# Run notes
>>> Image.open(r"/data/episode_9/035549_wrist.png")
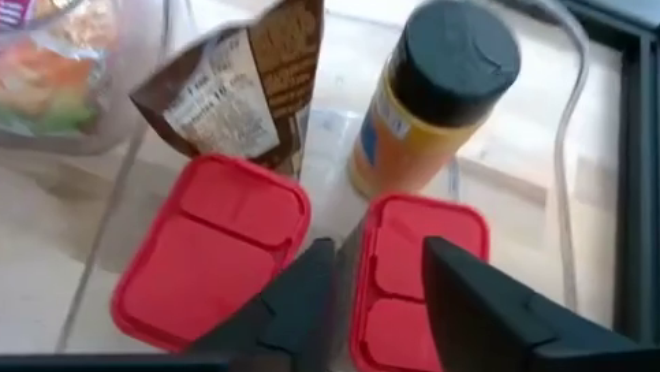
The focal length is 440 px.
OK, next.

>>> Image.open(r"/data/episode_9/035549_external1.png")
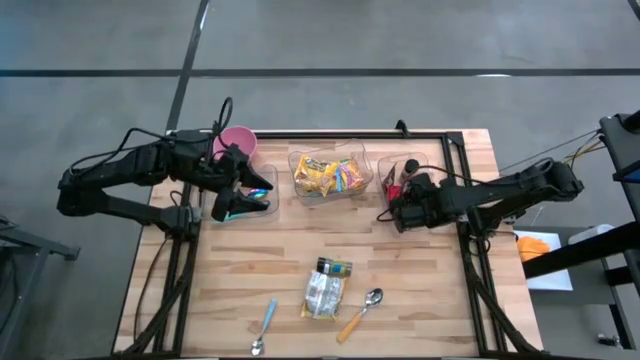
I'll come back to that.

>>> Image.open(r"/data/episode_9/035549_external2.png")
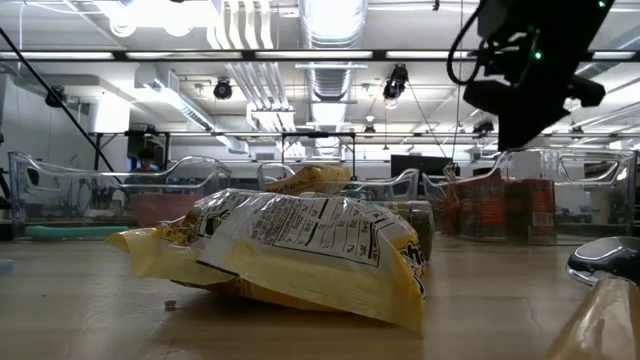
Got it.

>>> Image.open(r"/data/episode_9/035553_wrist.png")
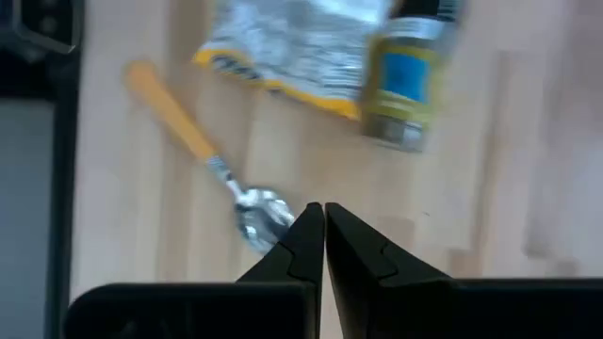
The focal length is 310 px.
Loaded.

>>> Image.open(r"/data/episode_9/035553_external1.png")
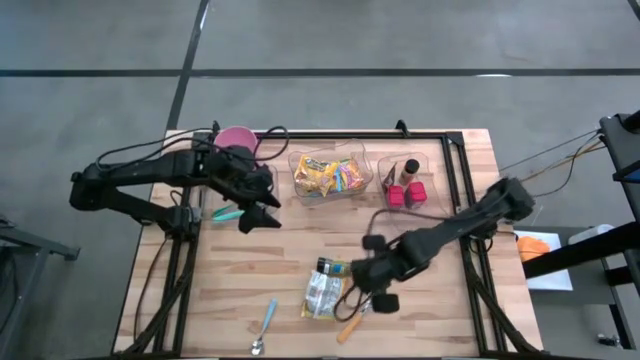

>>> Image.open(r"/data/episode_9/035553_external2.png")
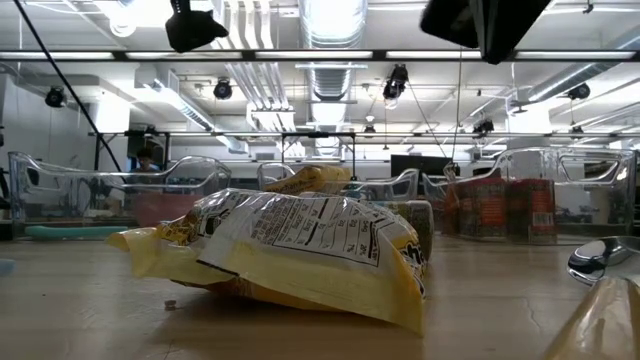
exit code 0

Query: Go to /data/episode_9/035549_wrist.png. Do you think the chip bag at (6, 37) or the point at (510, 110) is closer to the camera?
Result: The chip bag at (6, 37).
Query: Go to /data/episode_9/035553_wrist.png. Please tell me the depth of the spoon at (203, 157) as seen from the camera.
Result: Roughly 23.7 centimeters.
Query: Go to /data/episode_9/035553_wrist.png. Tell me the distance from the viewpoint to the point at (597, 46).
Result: Roughly 22.4 centimeters.
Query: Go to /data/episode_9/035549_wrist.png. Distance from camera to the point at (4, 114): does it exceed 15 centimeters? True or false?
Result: True.
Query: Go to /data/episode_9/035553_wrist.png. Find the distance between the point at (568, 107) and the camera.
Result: Roughly 22.8 centimeters.
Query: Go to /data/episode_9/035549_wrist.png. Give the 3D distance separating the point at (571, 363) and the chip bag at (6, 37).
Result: Roughly 25.3 centimeters.
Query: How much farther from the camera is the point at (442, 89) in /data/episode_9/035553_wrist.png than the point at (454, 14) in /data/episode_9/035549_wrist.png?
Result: 7.0 centimeters.
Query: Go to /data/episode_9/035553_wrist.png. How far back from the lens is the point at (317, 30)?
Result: Roughly 19.1 centimeters.
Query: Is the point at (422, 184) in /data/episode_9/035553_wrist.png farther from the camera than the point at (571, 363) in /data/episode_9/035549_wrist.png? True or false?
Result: True.
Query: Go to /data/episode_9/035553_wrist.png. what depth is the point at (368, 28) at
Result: Roughly 19.3 centimeters.
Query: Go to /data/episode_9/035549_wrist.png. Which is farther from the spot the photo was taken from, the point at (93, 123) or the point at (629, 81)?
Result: The point at (629, 81).
